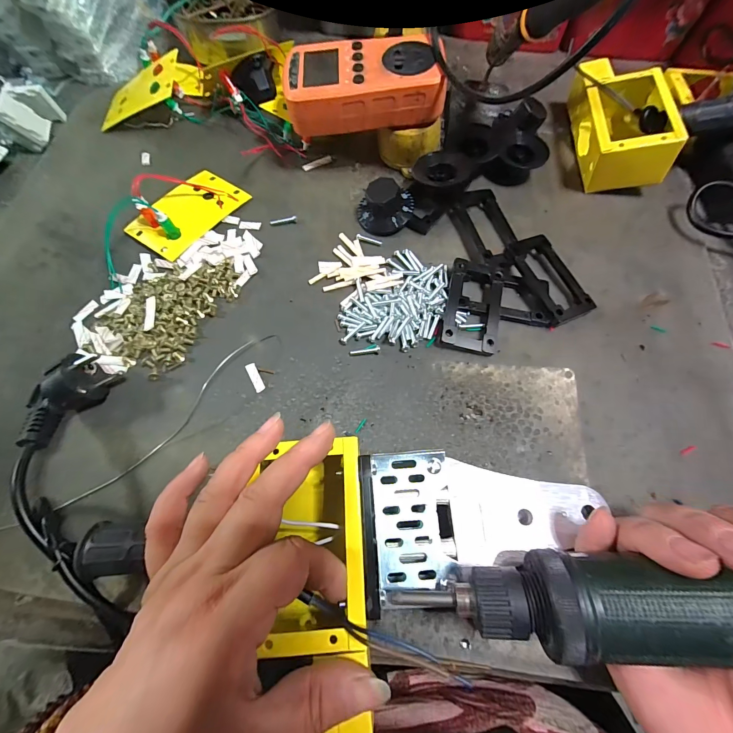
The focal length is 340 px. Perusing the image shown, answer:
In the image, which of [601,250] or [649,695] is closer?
[649,695]

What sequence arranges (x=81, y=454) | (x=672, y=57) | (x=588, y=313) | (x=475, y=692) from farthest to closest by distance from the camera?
1. (x=672, y=57)
2. (x=588, y=313)
3. (x=81, y=454)
4. (x=475, y=692)

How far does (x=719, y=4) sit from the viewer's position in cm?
34.7

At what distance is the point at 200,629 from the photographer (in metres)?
0.120

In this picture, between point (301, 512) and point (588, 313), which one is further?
point (588, 313)

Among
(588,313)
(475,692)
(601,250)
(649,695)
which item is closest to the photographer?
(649,695)

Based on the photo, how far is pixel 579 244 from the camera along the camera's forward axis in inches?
11.84

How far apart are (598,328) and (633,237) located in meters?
0.114

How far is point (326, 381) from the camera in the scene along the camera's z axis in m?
0.245

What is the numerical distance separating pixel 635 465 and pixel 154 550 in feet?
0.956

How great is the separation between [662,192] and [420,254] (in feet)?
0.835

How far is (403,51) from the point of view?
10.51 inches

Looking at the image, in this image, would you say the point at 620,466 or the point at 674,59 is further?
the point at 674,59

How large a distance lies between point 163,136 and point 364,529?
1.366 ft

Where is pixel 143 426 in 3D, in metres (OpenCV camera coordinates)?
(-0.154, 0.041, 0.231)

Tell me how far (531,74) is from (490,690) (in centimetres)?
57.1

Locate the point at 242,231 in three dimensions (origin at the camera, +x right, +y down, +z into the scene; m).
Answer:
(-0.108, -0.118, 0.292)

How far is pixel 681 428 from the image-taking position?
236mm

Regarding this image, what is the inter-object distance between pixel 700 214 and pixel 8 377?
1.962 ft

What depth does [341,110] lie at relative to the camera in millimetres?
267

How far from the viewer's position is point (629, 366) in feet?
0.826

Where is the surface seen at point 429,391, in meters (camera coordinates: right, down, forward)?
(0.044, 0.018, 0.237)

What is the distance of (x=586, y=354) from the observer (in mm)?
251
